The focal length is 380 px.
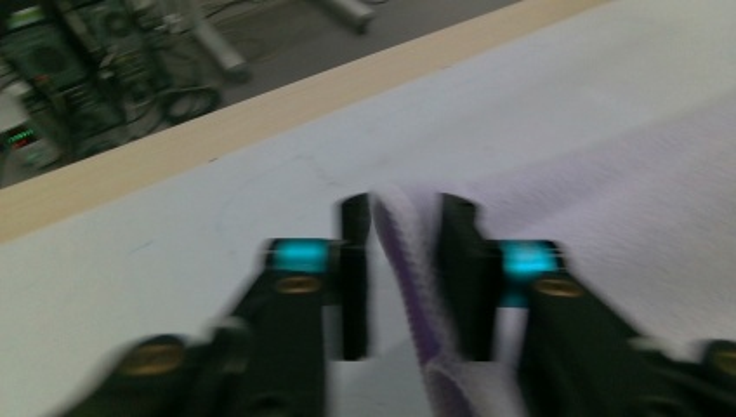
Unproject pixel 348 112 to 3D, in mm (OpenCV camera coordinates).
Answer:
(-15, -73, 284)

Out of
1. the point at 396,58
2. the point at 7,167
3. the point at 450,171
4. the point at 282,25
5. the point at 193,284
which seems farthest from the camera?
the point at 282,25

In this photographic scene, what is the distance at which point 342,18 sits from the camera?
1.636m

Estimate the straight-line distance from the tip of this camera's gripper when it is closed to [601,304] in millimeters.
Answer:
59

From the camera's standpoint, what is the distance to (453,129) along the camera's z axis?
26.7cm

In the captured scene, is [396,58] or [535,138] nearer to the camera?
[535,138]

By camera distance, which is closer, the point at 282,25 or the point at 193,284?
the point at 193,284

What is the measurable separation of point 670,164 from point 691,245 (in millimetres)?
63

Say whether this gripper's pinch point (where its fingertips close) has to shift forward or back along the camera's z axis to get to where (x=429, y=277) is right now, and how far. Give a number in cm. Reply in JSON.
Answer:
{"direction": "back", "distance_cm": 2.0}

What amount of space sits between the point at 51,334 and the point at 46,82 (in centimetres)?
128.3

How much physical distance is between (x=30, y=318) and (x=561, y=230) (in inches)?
11.31

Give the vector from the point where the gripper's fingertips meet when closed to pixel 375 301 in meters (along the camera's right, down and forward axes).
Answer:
(-0.006, 0.040, 0.078)

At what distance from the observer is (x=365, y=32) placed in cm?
156.3

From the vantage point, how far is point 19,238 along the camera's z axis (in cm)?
22.7

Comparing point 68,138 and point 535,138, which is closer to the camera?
point 535,138

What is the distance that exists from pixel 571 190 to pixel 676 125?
107 millimetres

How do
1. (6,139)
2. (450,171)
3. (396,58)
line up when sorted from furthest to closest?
(6,139), (396,58), (450,171)

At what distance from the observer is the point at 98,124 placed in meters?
1.248

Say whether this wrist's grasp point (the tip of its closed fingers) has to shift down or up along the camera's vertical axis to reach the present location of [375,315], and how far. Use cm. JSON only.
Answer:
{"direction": "down", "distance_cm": 4.6}

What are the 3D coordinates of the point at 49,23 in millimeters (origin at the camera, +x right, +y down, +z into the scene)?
(-879, -511, 1033)

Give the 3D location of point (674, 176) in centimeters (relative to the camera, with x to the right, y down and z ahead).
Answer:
(18.7, -2.0, 22.9)

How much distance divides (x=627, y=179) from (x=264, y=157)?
0.232 meters

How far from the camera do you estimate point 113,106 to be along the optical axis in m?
1.250

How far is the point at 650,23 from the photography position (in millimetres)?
345

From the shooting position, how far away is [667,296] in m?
0.185

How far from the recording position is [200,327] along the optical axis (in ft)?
0.615

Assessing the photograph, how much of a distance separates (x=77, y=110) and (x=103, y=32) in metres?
0.260
